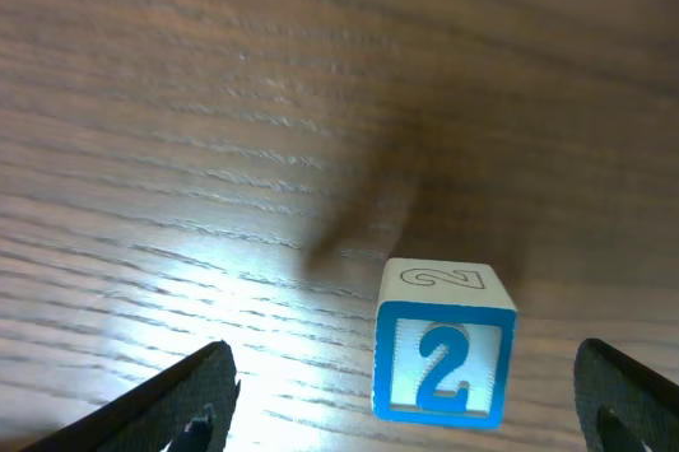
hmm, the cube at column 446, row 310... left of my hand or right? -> Right.
